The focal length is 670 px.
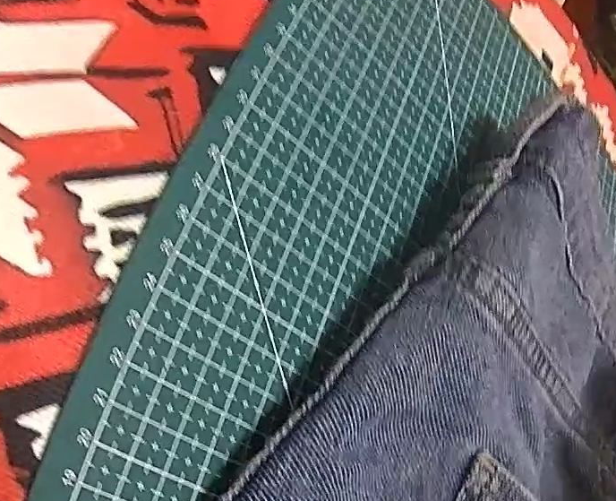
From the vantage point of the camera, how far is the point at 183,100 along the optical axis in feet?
0.58

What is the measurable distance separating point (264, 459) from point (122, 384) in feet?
0.13

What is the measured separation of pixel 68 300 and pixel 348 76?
0.390 feet

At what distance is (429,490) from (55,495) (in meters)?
0.11

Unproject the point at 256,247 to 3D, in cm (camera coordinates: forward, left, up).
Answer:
(18.2, 1.4, 0.1)

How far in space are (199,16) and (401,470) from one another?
14.3 centimetres

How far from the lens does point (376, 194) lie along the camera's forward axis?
21.6 centimetres

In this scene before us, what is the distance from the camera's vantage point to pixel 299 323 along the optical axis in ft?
0.62

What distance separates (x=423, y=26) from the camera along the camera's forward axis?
0.25m

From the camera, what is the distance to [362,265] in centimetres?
20.7

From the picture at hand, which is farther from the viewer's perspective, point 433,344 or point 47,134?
point 433,344

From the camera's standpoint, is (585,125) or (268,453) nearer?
(268,453)

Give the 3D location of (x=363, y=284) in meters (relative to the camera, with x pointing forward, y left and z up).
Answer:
(0.207, -0.017, -0.010)

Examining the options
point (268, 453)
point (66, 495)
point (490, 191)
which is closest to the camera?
point (66, 495)

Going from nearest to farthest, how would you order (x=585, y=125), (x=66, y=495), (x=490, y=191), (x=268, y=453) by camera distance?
(x=66, y=495)
(x=268, y=453)
(x=490, y=191)
(x=585, y=125)

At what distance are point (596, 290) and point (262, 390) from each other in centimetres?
15.4

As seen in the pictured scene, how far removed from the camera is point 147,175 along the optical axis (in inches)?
6.57

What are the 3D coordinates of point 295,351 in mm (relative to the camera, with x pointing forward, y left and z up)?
(185, 4, -28)

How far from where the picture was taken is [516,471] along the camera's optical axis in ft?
0.68

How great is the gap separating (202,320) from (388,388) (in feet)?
0.17

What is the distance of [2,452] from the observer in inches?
5.16

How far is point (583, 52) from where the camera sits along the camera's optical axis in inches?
13.86

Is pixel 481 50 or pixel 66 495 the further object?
pixel 481 50
